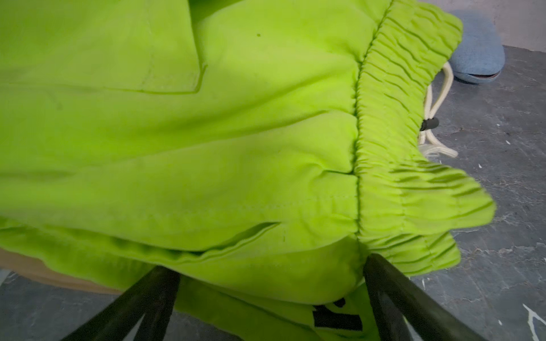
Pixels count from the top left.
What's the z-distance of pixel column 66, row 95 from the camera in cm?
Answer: Approximately 7.6cm.
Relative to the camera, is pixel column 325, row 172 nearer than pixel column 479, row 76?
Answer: Yes
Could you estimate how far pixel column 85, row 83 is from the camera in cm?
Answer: Around 7.7cm.
